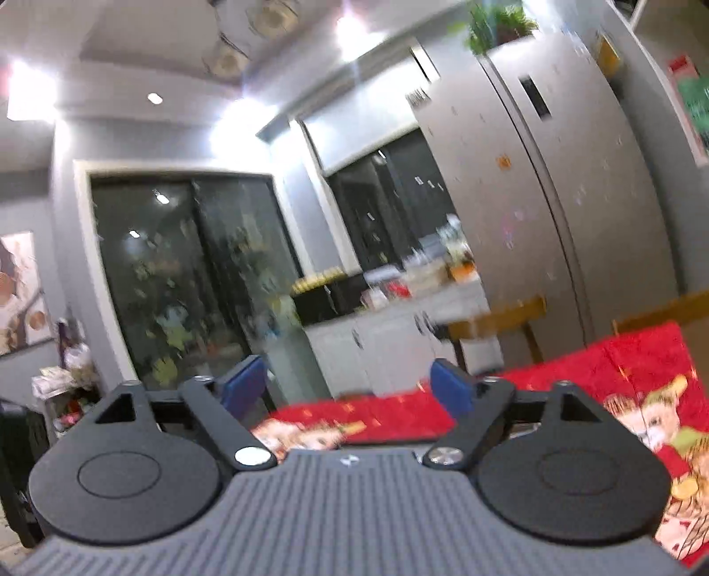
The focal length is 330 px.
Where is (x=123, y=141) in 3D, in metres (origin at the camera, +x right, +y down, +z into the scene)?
(-1.453, -0.899, 1.594)

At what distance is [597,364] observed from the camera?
0.437m

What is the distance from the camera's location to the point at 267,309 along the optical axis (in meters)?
2.387

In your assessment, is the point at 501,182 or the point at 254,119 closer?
the point at 501,182

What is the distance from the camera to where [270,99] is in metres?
2.274

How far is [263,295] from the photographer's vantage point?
7.843 ft

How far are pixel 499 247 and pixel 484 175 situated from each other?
12.39 inches

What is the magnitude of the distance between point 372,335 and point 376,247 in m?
0.773

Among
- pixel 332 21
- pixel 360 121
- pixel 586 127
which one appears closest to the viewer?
pixel 586 127

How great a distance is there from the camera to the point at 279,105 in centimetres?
235.6

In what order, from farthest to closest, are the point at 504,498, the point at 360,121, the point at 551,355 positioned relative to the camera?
the point at 360,121 → the point at 551,355 → the point at 504,498

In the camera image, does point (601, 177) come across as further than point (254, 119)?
No

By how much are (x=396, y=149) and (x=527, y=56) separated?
1.343 m

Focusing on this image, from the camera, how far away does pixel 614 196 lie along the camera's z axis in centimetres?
100.2

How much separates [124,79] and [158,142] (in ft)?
1.785

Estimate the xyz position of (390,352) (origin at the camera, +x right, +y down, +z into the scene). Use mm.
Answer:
(249, 456, 2096)

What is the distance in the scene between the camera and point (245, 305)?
222.4 cm

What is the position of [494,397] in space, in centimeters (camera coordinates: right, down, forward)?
(3.8, 3.0, 7.7)

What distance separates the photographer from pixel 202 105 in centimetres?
199.9

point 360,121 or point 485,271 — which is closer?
point 485,271

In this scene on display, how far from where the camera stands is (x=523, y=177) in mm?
1196

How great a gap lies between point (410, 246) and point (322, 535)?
8.009 ft

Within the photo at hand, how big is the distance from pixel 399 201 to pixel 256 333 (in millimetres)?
1424
